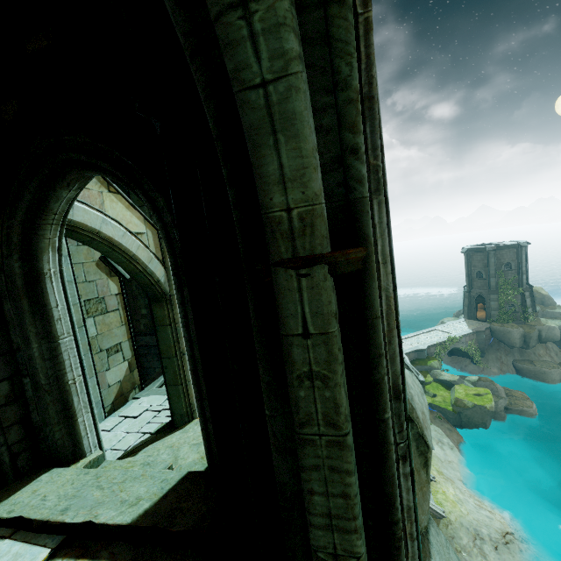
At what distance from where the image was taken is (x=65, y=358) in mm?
4668

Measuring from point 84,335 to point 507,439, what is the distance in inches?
1295

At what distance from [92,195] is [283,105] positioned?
6457mm

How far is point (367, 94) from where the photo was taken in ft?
4.66

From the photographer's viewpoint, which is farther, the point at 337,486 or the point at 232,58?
the point at 337,486

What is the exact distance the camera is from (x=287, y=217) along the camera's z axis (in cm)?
133

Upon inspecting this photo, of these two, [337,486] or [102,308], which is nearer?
[337,486]

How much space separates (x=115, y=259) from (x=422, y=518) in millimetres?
7449

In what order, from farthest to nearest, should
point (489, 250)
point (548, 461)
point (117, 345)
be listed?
point (489, 250) → point (548, 461) → point (117, 345)

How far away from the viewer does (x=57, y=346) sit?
15.1ft

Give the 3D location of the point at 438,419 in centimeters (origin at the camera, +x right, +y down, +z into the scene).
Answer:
(1417, 1244, 2512)

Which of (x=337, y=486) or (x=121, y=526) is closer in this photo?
(x=337, y=486)

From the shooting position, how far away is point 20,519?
11.9 feet

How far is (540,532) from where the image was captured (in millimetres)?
16469

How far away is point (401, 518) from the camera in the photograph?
1617 millimetres

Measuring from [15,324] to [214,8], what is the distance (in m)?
5.44

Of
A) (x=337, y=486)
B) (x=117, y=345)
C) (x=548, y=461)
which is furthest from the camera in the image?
(x=548, y=461)

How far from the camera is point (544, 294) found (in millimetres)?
37750

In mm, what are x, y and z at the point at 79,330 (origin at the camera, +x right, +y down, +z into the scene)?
(-6925, 1735, 9656)

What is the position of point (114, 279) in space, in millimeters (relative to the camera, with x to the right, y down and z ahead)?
(-6708, -53, 11328)

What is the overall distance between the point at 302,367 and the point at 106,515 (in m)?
3.89

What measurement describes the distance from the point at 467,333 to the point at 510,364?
19.8ft

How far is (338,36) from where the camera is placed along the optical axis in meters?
1.12
